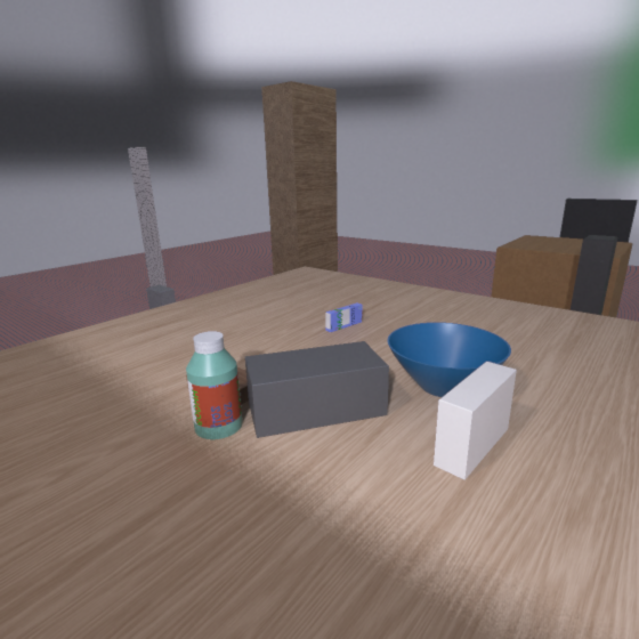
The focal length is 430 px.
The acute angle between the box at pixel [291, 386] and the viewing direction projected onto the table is 75°.
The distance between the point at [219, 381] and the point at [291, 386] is 7 cm.
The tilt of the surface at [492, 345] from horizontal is 59°.
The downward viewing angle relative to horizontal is 20°.
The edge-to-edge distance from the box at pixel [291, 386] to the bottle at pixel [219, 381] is 1 cm.
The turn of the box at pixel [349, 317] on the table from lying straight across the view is 39°.
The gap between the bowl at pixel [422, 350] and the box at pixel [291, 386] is 2 cm.
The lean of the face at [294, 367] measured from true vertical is 90°.
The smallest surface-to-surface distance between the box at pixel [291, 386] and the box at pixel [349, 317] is 20 cm.
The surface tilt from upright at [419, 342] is 35°.
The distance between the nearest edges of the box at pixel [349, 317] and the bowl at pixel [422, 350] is 17 cm.
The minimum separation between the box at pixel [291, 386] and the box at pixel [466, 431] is 8 cm.
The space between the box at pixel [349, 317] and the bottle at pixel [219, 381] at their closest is 28 cm.
